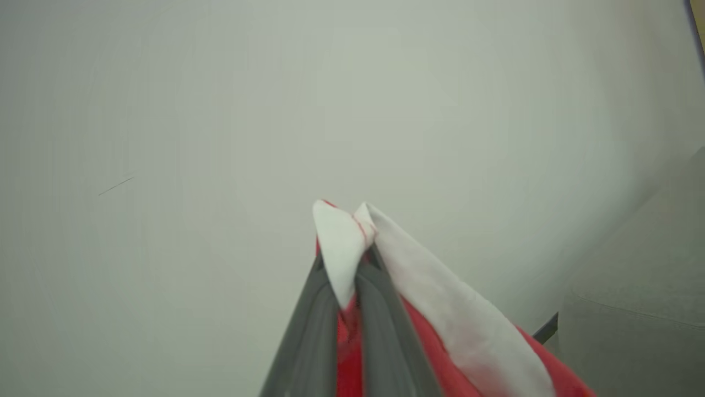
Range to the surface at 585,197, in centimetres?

86.7

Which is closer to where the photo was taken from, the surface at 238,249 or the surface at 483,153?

surface at 238,249

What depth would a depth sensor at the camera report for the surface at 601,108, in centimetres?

88.5

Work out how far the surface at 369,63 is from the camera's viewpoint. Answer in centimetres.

65.3

